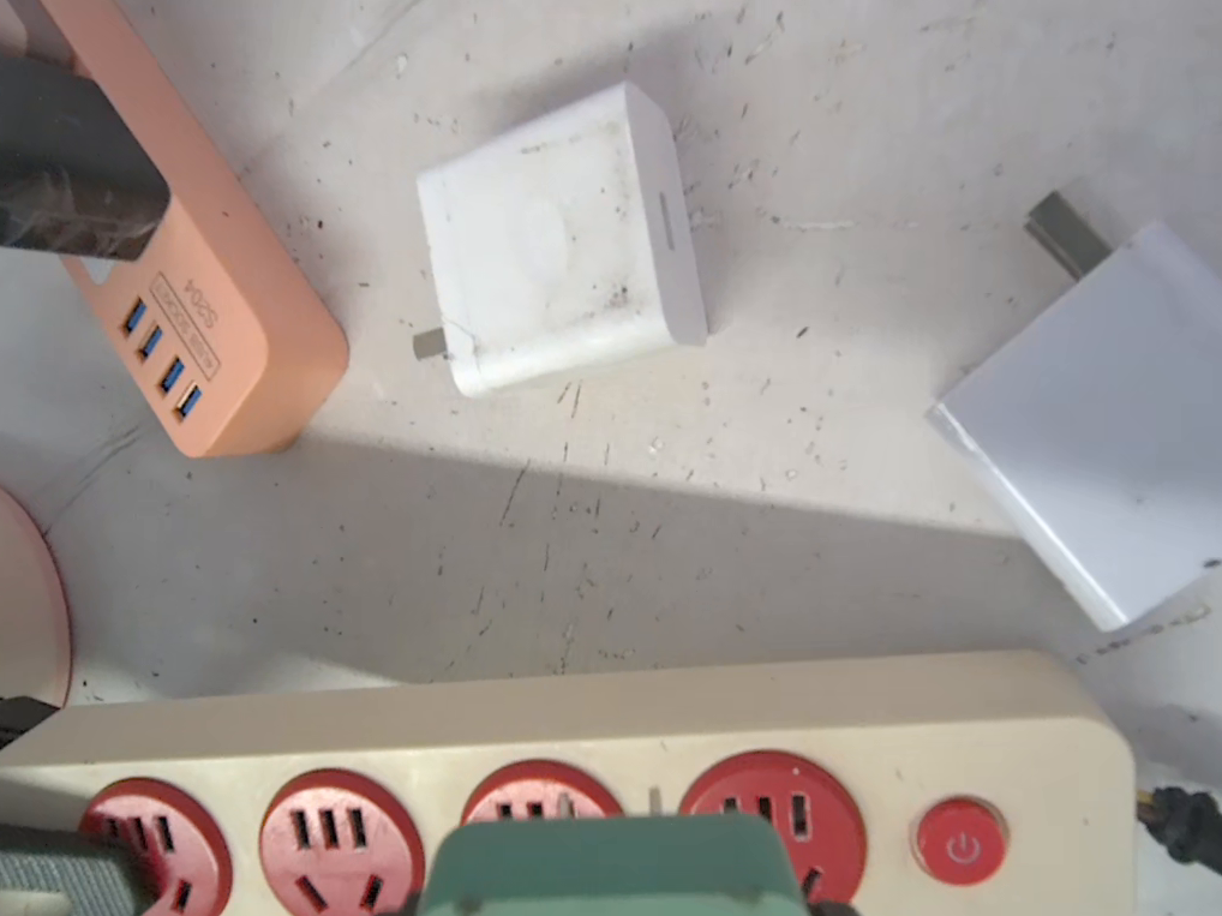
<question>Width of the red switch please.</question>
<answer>Around 0.6 inches.</answer>
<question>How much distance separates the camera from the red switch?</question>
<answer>Around 5.3 inches.</answer>
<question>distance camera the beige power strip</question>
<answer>Around 5.3 inches.</answer>
